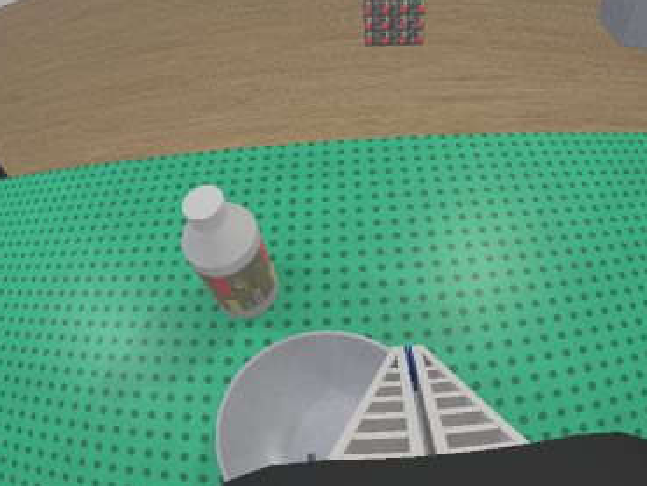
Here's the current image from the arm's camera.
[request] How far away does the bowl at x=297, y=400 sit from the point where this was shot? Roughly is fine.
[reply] 32 cm
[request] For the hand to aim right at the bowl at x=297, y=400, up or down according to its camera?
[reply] down
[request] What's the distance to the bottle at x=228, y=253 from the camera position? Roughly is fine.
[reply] 30 cm
